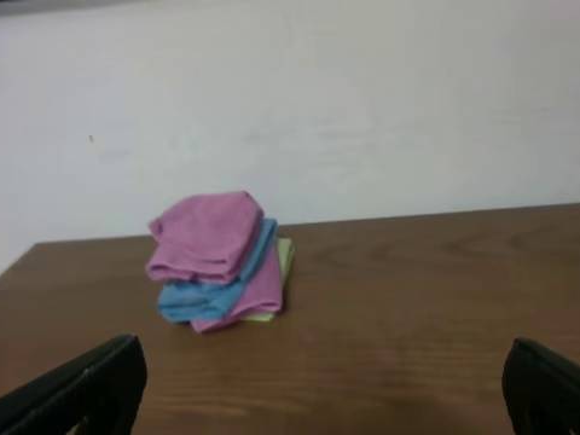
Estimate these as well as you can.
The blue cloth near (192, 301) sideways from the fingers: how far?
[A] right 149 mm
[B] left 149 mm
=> B
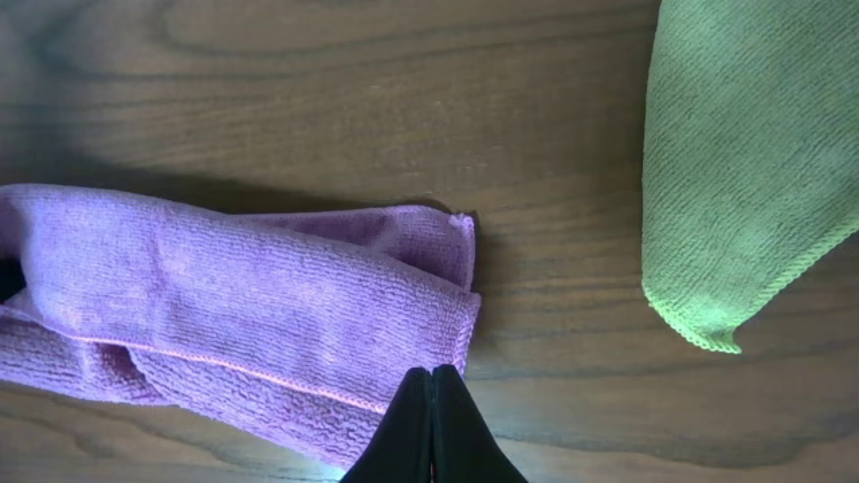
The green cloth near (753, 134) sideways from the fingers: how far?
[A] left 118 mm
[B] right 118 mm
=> B
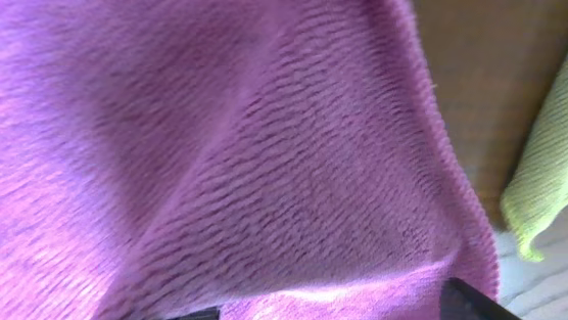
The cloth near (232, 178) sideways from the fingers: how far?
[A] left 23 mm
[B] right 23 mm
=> A
